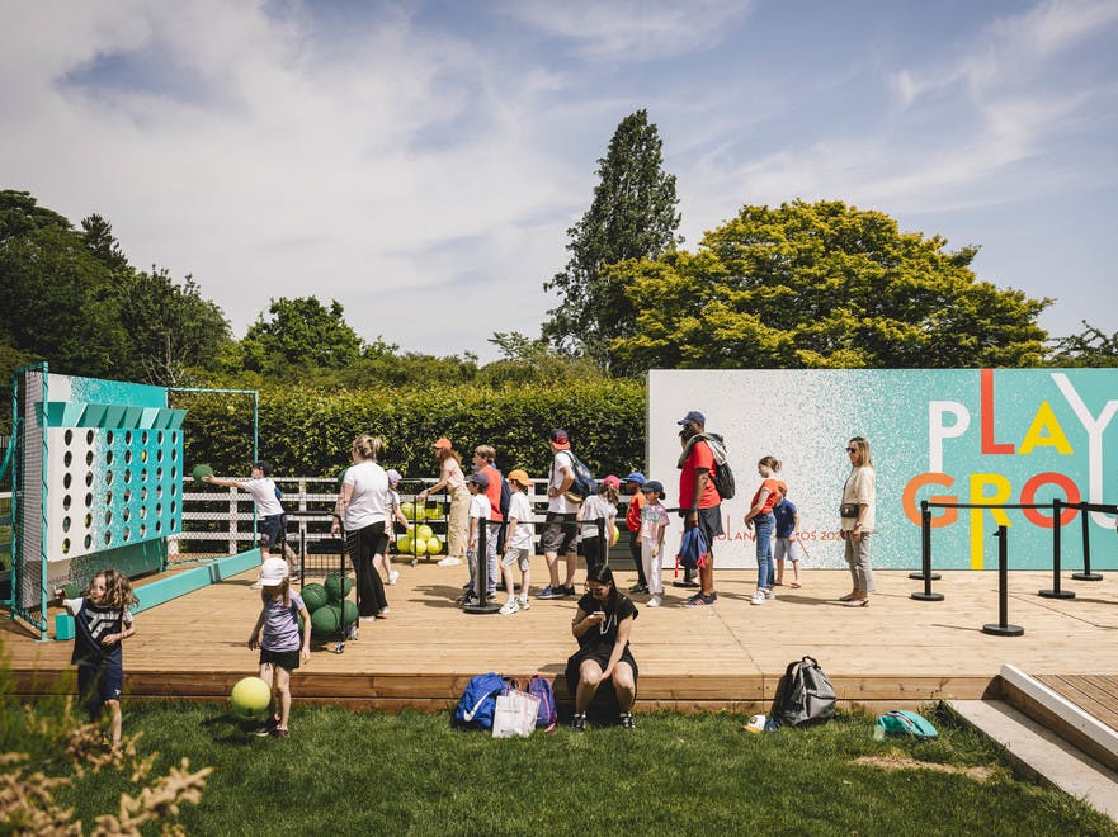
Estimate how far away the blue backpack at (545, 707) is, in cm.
596.1
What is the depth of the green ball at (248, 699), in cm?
575.0
